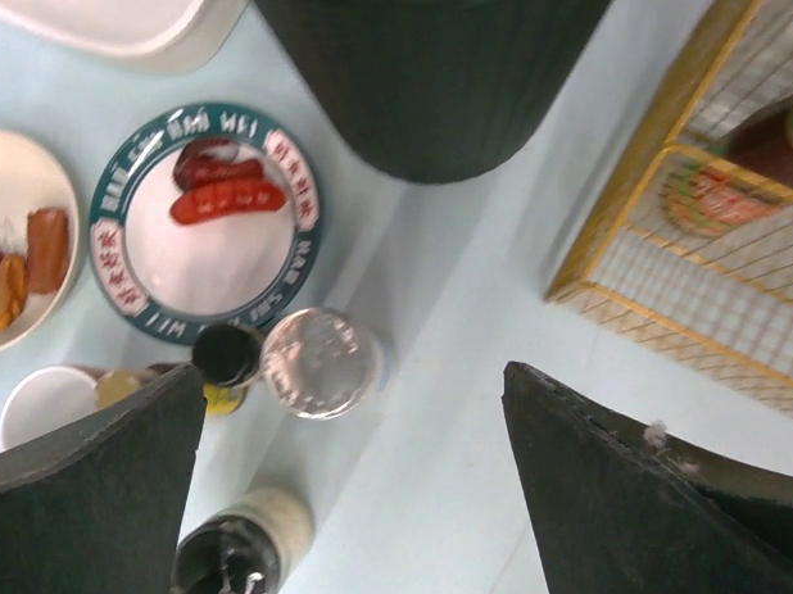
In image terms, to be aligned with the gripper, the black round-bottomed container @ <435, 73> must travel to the left.
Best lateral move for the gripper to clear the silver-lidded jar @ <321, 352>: right.
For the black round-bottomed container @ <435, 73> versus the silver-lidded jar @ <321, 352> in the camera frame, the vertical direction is up.
